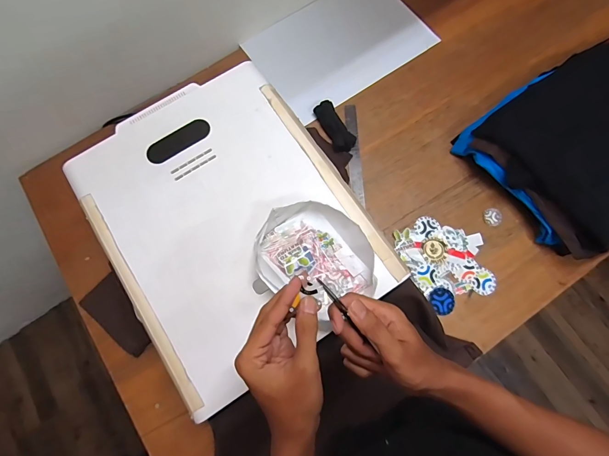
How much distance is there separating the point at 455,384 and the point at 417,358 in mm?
51

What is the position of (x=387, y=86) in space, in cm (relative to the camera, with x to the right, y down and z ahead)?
(19.9, -33.9, 84.2)

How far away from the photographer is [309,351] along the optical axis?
31.8 cm

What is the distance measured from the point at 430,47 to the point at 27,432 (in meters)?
1.97

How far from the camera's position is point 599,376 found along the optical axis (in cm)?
138.1

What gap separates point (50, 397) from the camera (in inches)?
56.85

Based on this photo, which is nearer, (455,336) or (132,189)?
(132,189)

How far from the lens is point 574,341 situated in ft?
4.61

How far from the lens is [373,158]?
806 millimetres

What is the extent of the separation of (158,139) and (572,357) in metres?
1.66

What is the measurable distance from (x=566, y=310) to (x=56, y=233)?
5.804ft

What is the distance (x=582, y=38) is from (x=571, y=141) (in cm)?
36.3

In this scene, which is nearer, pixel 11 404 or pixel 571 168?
pixel 571 168

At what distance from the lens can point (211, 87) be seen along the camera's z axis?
25.69 inches

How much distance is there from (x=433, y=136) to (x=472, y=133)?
9.0 centimetres

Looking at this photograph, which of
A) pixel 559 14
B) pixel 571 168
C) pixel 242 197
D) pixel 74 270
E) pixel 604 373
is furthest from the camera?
pixel 604 373

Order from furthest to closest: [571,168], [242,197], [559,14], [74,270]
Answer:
[559,14] → [74,270] → [571,168] → [242,197]

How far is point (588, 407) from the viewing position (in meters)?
1.35

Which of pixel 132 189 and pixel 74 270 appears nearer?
pixel 132 189

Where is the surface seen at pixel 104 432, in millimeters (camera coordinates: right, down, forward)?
(-783, 800, 1371)

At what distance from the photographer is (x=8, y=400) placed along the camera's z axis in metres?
1.44

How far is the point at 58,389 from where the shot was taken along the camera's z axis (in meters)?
1.45

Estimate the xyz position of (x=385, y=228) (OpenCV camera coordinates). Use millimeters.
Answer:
(173, 0, 751)
